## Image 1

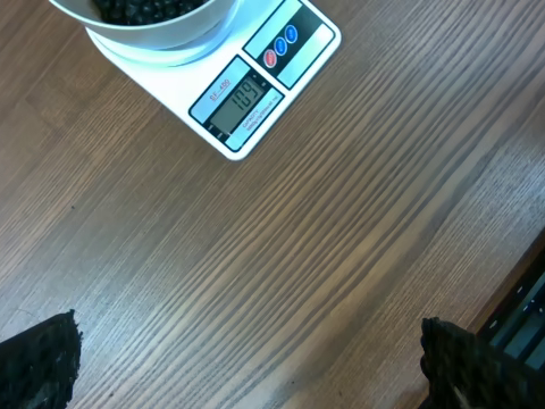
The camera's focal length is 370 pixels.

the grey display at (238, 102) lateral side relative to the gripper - Left
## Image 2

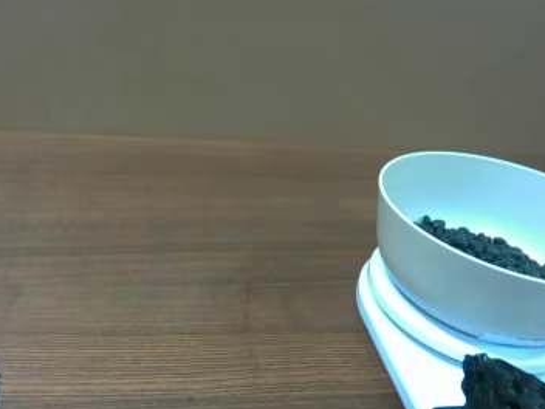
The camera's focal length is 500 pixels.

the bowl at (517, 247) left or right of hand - Right
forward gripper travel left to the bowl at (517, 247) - 26.3cm
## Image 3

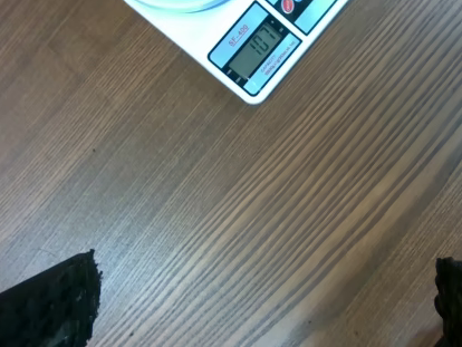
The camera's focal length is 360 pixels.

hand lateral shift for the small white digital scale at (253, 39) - 2.0cm left
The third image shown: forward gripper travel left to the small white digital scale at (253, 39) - 25.6cm
